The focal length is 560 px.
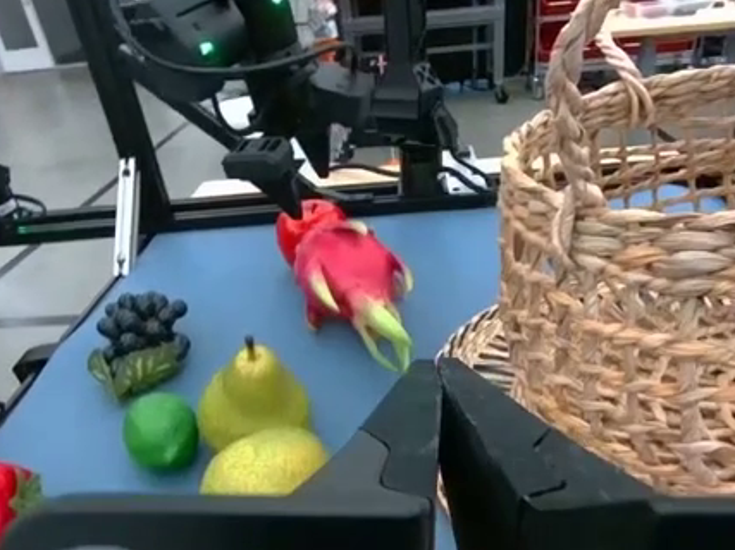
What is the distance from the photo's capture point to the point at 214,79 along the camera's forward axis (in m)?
0.428

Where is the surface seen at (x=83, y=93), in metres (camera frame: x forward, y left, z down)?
(5.343, 2.697, -1.723)

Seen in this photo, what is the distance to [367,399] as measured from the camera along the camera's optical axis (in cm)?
43.4

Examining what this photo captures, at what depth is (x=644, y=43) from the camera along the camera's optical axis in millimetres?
2404

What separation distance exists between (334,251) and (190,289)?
8.34 inches

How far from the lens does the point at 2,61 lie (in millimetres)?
5343

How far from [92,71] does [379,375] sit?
501 mm

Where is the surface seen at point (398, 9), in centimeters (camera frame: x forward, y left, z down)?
(60.8, -3.4, -28.9)

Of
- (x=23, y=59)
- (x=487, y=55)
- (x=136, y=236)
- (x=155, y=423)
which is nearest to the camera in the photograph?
(x=155, y=423)

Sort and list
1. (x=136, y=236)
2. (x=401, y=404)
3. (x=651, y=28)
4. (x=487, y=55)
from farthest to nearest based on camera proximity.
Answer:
(x=487, y=55), (x=651, y=28), (x=136, y=236), (x=401, y=404)

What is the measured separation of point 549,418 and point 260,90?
0.357m

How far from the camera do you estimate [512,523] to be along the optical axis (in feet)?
0.199

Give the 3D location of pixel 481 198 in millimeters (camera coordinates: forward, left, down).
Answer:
(714, -146, -98)

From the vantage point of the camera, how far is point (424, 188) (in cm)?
71.6

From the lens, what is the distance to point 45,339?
2121 mm

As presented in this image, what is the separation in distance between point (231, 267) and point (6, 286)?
241.3 cm

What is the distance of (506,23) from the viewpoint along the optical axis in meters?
3.945

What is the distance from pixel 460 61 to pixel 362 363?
4.072 metres

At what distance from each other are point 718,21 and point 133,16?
2.454m

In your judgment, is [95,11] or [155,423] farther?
[95,11]

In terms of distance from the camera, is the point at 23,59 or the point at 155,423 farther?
the point at 23,59

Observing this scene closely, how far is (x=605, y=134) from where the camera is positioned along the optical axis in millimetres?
402
